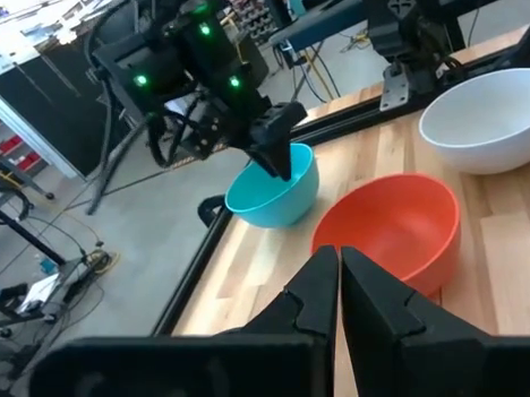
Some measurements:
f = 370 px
[request] Which direction, left or right, aligns the end effector with the red bowl at column 394, row 219?
[reply] right
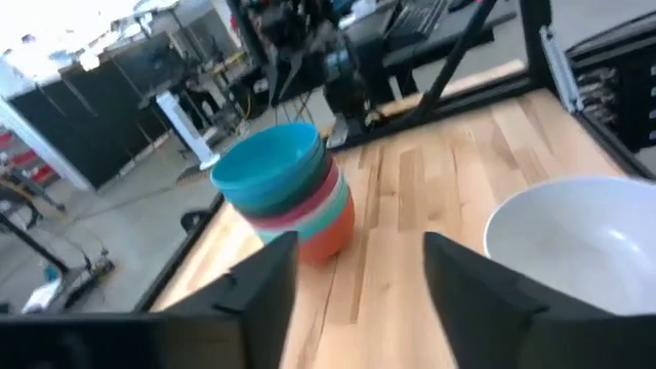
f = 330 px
[request] Which direction, left or right, aligns the end effector with the light blue bowl at column 258, row 164?
[reply] left
